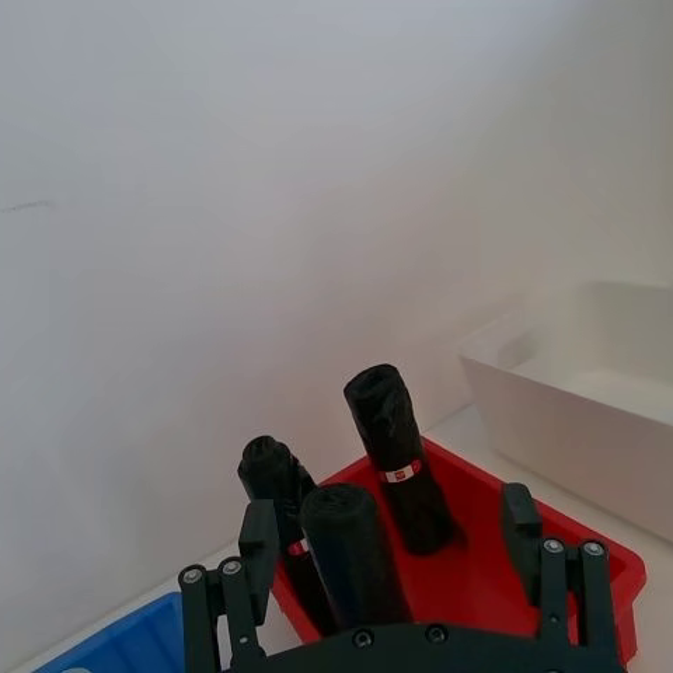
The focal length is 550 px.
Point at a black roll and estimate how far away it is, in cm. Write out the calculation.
Pixel: (351, 555)
Edge pixels: (317, 568), (389, 545)
Apparent span = √((389 - 317)² + (568 - 545)²) = 76 px
Actual span ≈ 3.9 cm
Depth = focal length · actual span / apparent span = 550 · 3.9 / 76 = 28.2 cm
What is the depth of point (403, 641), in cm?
11.4
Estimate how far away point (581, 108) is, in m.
0.662
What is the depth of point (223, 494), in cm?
52.1
